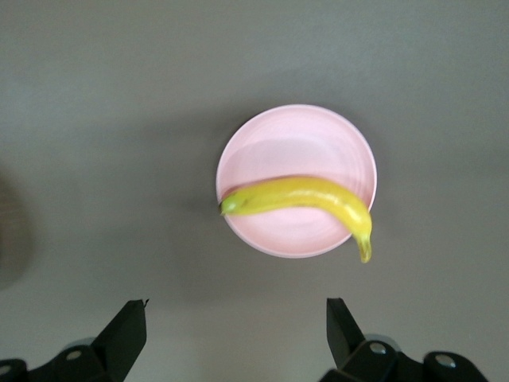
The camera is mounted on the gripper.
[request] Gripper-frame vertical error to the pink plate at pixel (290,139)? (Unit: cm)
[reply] Up by 9.9cm.
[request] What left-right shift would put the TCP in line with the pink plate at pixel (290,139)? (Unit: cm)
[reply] Right by 5.6cm.
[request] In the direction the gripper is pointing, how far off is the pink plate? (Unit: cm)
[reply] ~23.4cm.
